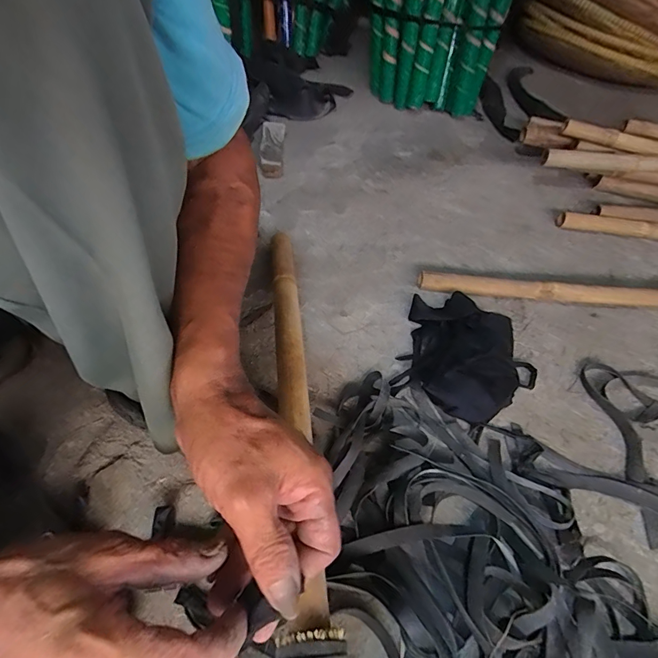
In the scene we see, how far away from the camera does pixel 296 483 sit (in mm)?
228

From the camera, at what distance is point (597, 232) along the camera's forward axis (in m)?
0.76

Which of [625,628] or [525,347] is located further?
[525,347]

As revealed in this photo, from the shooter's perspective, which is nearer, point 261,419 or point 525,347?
point 261,419

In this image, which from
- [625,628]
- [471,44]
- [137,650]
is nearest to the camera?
[137,650]

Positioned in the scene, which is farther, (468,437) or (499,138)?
(499,138)

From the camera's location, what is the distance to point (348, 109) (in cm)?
107.6

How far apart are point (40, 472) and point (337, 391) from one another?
0.35 m

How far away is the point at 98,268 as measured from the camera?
0.20 meters

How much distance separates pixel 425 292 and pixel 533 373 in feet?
0.64

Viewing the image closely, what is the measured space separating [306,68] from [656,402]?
4.044 feet

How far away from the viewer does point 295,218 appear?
0.75 meters

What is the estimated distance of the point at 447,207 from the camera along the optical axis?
31.32 inches

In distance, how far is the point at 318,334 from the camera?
583 mm

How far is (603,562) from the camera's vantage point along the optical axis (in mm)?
417

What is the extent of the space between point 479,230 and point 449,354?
1.114ft

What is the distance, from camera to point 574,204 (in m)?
0.82

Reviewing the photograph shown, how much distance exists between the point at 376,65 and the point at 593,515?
113.7 cm

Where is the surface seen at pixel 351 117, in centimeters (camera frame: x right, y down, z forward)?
(5.9, -56.2, 104.8)

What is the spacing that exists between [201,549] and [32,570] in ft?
0.27

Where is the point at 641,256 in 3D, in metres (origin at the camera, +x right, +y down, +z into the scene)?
(0.581, -0.135, 0.734)

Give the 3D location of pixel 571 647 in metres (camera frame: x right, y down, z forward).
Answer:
(0.232, 0.305, 0.377)

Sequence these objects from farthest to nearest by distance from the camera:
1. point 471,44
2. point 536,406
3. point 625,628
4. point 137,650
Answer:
point 471,44, point 536,406, point 625,628, point 137,650
